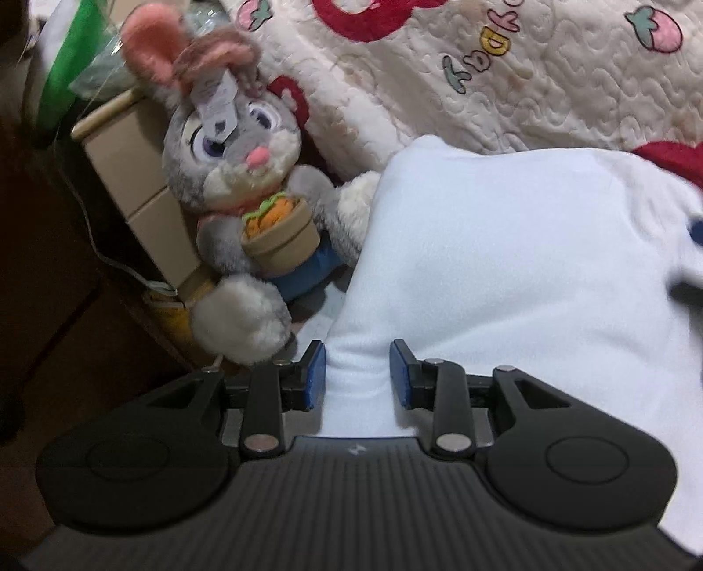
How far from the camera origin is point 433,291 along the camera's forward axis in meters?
0.16

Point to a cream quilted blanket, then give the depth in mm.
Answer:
[505, 88], 325 mm

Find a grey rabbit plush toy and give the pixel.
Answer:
(246,176)

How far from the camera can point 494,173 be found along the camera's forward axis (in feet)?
0.66

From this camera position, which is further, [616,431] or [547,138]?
[547,138]

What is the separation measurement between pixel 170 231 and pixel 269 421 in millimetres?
507

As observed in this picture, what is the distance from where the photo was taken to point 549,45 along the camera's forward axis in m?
0.25

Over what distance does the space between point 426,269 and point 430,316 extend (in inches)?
1.04

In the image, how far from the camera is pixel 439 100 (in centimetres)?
39.3

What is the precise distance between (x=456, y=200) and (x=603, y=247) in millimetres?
98

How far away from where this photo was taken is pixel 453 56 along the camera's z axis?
13.27 inches

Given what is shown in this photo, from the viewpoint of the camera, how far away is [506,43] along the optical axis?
286 mm

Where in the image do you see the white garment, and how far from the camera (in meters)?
[505, 272], 0.157 meters

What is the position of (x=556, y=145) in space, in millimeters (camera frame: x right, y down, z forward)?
(249, -157, 328)

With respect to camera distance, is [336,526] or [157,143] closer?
[336,526]

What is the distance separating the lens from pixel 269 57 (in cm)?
45.0

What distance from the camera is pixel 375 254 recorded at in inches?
7.14

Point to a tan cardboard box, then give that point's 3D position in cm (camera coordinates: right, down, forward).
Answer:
(132,167), at (-34.8, -16.4, 40.8)

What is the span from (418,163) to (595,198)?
128mm

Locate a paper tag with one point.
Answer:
(215, 106)

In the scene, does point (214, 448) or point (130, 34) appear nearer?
point (214, 448)

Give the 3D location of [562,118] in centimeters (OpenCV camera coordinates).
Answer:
(24.7, -18.3, 30.2)
